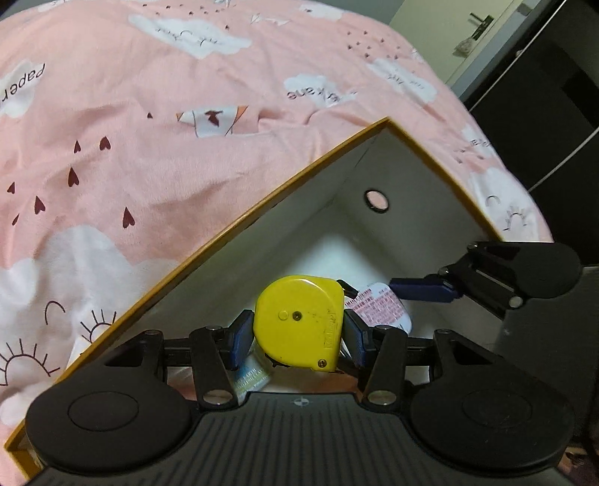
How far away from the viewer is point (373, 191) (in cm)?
21.5

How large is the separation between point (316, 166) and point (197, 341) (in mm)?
94

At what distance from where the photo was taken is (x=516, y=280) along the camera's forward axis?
120 mm

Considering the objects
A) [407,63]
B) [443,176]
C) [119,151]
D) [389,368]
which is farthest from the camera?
[407,63]

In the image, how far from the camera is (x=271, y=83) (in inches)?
15.42

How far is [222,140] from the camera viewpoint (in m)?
0.224

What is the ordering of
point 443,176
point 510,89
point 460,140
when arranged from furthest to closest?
1. point 510,89
2. point 460,140
3. point 443,176

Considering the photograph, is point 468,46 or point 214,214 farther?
point 468,46

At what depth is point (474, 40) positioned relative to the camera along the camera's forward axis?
124.7 cm

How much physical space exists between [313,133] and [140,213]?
17.9 centimetres

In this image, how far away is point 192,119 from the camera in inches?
9.01

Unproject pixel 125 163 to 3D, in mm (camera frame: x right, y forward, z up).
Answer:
(-135, 178, 67)

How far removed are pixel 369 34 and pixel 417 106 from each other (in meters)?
0.344

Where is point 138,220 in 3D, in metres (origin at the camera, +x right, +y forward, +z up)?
(-0.113, 0.170, 0.020)

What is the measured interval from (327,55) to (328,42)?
106 millimetres

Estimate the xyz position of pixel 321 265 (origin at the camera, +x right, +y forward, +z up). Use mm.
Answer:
(17, 237, -13)

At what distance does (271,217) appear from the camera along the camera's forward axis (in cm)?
14.2

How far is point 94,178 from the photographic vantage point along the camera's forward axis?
0.553 feet

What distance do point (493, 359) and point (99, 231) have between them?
0.757 ft

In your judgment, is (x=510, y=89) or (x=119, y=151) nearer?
(x=119, y=151)

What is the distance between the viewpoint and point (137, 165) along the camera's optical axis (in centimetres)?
18.0

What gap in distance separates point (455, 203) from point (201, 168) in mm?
183

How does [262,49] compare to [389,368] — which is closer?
[389,368]
